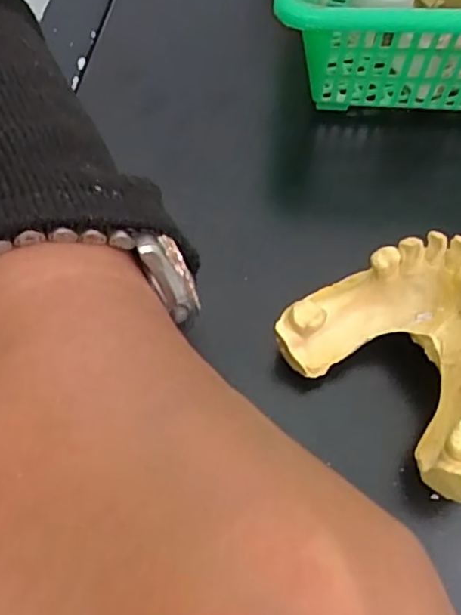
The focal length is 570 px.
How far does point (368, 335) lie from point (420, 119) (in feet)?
0.376

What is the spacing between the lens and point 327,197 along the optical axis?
0.950 feet

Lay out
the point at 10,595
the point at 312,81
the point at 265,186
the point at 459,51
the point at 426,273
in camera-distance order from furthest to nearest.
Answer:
the point at 265,186, the point at 312,81, the point at 459,51, the point at 426,273, the point at 10,595

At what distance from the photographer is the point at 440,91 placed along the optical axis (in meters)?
0.232

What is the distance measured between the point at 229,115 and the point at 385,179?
81mm

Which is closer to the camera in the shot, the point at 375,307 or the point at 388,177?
the point at 375,307

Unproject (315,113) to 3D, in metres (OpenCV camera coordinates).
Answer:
(0.037, -0.085, 0.249)

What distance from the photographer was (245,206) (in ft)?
1.003

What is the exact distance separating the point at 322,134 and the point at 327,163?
18 mm

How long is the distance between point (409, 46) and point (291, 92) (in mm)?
51

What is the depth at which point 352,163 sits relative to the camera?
0.887 ft

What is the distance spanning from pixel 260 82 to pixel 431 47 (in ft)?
0.220

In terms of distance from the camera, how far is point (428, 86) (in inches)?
8.95

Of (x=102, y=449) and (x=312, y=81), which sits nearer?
(x=102, y=449)

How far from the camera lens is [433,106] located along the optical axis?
24.1 centimetres

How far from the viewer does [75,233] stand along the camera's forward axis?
117mm

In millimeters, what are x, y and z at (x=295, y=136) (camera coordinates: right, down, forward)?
(30, -80, 263)

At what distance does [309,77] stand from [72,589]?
0.210 m

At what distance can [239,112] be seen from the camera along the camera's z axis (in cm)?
25.5

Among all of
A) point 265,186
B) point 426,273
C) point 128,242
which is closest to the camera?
point 128,242

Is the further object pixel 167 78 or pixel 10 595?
pixel 167 78

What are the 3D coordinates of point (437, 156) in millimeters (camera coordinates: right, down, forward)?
(93, -68, 259)

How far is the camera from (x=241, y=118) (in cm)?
25.8
